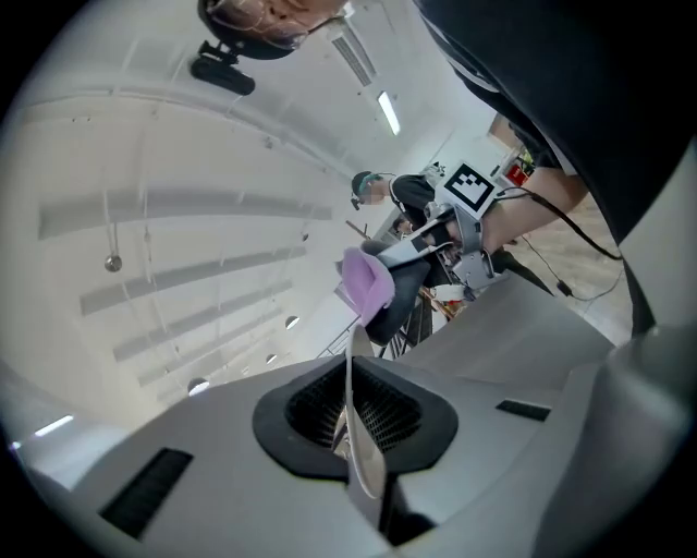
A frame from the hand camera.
Prompt: Point column 282, row 343 is further than point column 268, row 232 by how much? No need to be exact.
Response: 351 cm

Prompt: Find the difference in distance from the camera, point column 340, row 221 versus point column 290, row 220. No need to be exact.
Response: 129 cm

Prompt: What distance separates point column 343, row 193 from the camera? No need to be exact.
Response: 458 cm

Prompt: Point column 200, row 322 is how far from the camera? No need to be exact.
Response: 327 cm

Prompt: Tell me how far into the scene point column 208, row 292 sits, measured from the camera. No need to be exact.
Response: 320 cm

